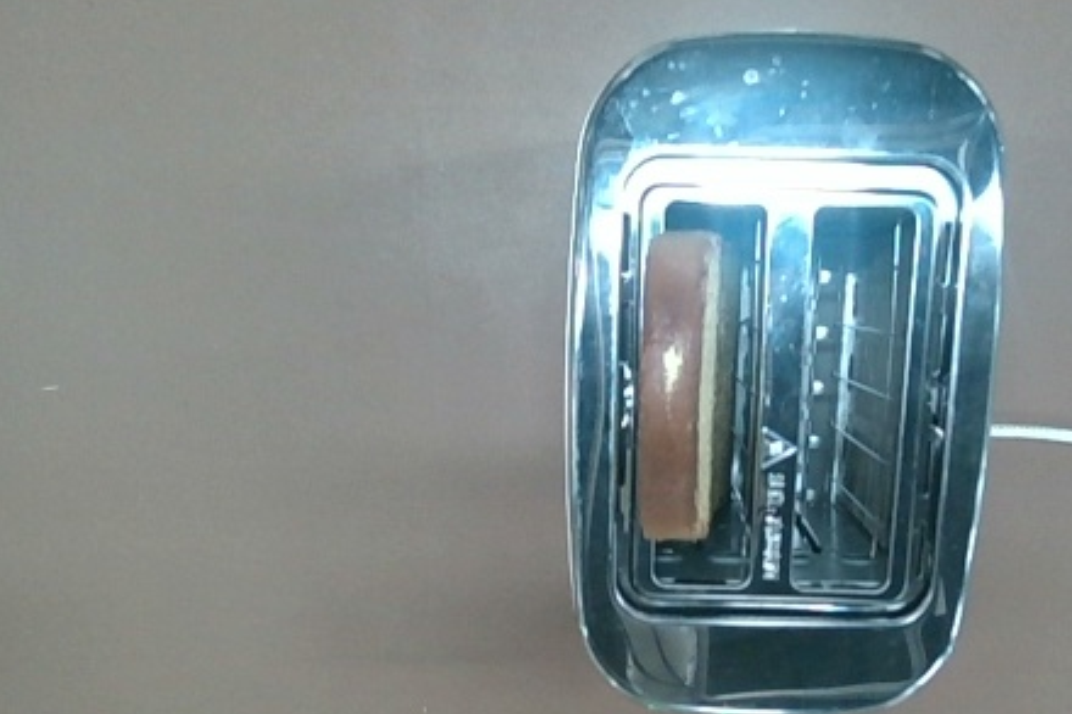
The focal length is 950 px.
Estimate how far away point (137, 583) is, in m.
0.546
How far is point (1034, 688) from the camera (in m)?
0.553
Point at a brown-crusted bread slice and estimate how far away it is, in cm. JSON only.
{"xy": [688, 274], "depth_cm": 28.9}
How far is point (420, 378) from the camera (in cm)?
52.0
